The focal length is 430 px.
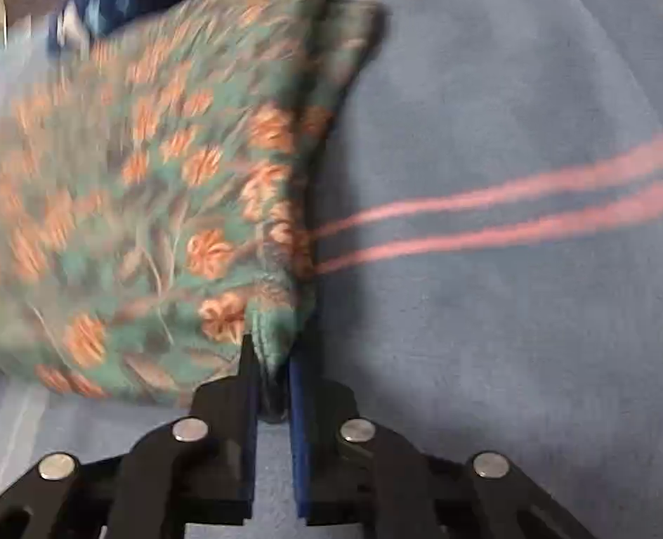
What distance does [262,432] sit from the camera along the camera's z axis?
0.12m

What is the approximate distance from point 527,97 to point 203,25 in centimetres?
21.6

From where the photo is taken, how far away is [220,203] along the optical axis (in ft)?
0.45

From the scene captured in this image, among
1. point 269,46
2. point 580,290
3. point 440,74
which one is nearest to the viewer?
point 580,290

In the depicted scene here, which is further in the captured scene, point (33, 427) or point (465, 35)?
point (465, 35)

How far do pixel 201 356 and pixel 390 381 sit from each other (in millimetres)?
56

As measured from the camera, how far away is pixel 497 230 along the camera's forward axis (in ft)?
0.38

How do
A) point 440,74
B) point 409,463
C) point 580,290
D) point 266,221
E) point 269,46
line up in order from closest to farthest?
point 409,463 → point 580,290 → point 266,221 → point 440,74 → point 269,46

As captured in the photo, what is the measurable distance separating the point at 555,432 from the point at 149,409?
0.395 ft

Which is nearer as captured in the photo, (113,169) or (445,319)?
(445,319)

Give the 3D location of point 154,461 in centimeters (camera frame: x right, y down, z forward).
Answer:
(-3.0, 3.4, 6.6)

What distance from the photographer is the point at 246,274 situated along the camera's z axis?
12.0 centimetres

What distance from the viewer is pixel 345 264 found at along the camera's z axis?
0.13m

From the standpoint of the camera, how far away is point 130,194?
16.2cm

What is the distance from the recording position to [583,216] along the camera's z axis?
0.11 metres

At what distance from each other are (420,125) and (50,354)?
16.2 cm

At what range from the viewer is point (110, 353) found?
130 mm

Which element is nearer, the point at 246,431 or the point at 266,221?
the point at 246,431

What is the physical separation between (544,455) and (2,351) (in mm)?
203

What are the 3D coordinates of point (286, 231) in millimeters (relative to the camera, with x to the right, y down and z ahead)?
(-13, -11, 123)

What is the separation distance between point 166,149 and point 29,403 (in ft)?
0.41

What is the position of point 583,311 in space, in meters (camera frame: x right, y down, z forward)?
(0.065, 0.012, 0.096)

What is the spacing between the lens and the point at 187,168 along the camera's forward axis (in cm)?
15.6
